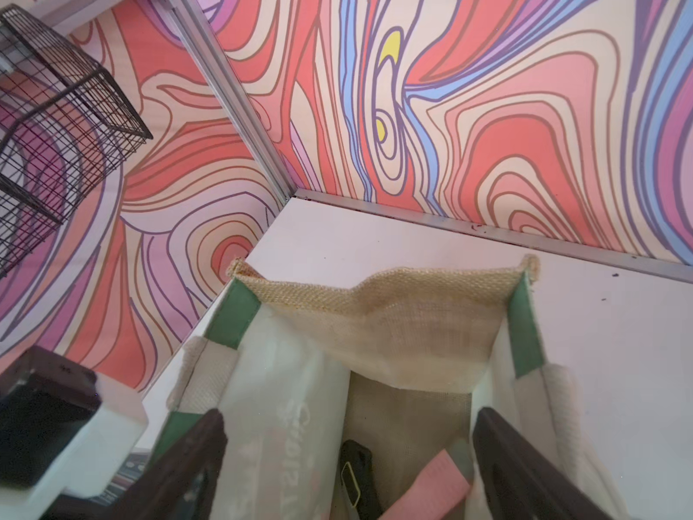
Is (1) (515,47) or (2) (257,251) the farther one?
(2) (257,251)

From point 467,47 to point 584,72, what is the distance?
10.8cm

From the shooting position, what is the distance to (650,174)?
290 millimetres

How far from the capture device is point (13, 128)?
26.6cm

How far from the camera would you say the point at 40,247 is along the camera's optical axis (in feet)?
1.204

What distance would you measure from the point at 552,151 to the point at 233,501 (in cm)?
42.8

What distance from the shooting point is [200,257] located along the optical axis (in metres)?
0.560

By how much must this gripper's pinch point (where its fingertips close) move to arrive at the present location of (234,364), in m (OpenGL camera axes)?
(-0.078, -0.016, -0.104)

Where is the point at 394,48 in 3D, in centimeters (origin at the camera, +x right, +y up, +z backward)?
(5.5, 23.0, -33.8)

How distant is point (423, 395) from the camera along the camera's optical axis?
336mm

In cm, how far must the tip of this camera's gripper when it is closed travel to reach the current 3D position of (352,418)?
28.0

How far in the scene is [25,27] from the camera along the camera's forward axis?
30.2 centimetres

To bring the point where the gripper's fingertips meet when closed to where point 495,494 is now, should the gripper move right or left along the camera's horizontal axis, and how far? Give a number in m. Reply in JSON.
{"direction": "right", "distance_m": 0.042}

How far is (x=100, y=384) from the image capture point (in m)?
0.138

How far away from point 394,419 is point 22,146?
512 mm

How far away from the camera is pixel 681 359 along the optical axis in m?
0.286

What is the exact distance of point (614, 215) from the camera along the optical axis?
13.21 inches

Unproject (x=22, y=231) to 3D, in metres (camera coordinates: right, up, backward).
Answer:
(-0.385, 0.032, -0.349)

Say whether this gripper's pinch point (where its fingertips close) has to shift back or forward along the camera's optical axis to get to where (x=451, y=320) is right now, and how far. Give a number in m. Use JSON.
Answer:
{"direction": "forward", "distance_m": 0.080}

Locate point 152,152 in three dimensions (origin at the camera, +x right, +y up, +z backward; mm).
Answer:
(-297, 154, -449)

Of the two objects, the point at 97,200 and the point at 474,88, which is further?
the point at 97,200

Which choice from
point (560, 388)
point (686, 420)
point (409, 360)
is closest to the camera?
point (560, 388)

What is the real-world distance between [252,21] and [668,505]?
0.669 m

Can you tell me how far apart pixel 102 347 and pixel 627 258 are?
74.0 centimetres

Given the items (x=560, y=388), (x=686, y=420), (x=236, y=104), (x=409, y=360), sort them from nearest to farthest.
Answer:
1. (x=560, y=388)
2. (x=409, y=360)
3. (x=686, y=420)
4. (x=236, y=104)

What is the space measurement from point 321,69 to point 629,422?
1.692 feet

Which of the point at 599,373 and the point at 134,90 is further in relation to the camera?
the point at 134,90
